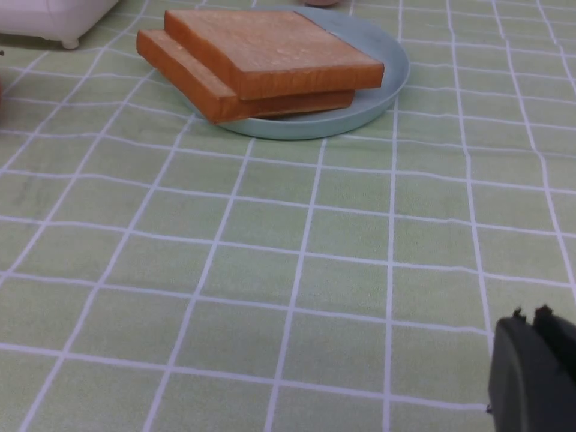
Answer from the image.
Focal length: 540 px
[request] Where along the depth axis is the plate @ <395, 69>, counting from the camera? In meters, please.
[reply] Approximately 0.433m.
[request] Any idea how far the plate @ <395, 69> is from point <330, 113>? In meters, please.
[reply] Approximately 0.081m.
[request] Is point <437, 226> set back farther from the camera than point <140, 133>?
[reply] No.
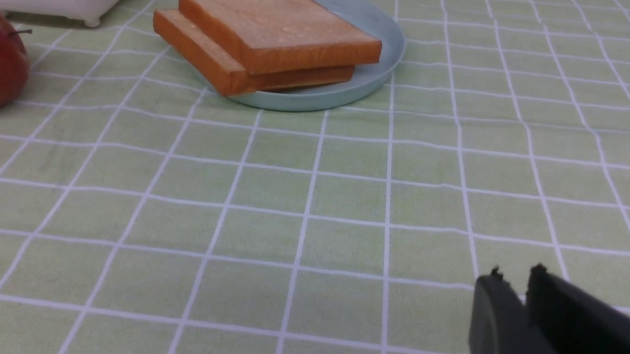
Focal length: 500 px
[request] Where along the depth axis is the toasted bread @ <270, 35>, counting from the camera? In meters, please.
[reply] Approximately 0.357m.
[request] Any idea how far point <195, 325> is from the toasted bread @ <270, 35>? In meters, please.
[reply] Approximately 0.209m.
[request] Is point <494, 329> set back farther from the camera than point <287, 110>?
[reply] No.
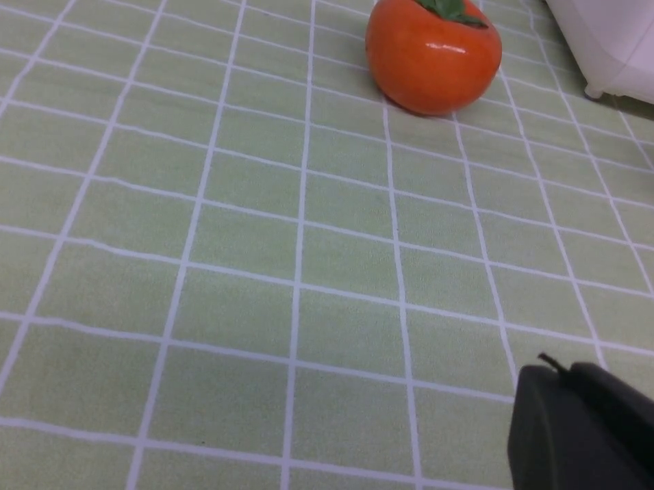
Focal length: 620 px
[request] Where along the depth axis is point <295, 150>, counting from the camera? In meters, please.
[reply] Approximately 0.321m.
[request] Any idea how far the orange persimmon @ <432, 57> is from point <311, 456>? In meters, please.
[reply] Approximately 0.231m.
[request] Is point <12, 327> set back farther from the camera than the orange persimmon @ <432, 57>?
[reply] No.
